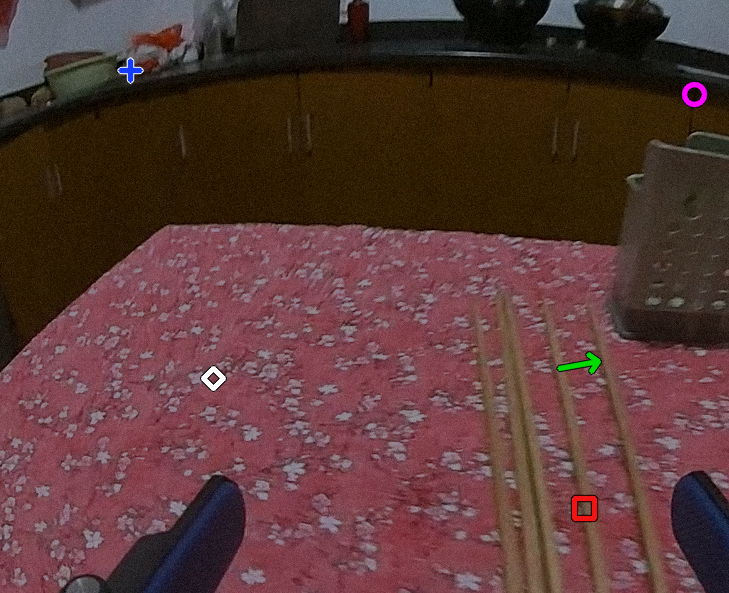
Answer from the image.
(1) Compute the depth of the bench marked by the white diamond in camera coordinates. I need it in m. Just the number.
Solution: 0.32
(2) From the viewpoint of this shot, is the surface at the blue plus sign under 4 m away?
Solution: yes
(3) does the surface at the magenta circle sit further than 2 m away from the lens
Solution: no
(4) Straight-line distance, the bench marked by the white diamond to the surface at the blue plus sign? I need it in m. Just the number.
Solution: 1.98
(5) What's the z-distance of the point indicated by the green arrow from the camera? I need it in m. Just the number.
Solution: 0.31
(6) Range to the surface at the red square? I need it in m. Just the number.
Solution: 0.21
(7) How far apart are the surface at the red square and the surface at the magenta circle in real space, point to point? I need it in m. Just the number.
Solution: 1.42
